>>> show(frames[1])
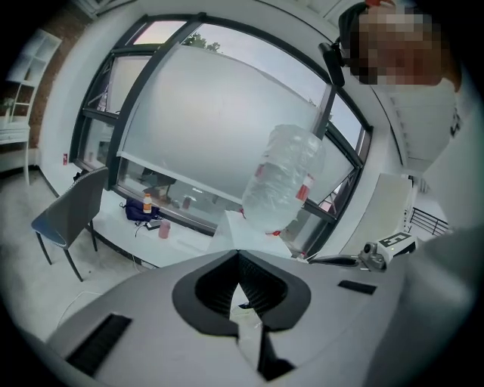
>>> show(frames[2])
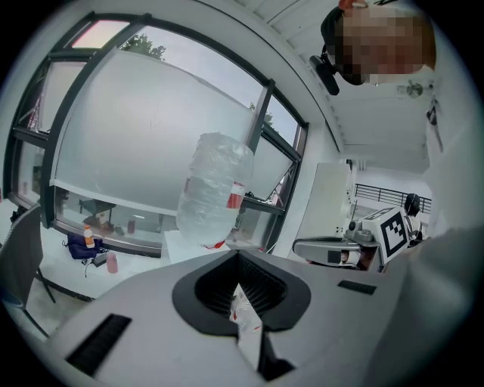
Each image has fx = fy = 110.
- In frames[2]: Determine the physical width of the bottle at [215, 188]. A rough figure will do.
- around 23 cm
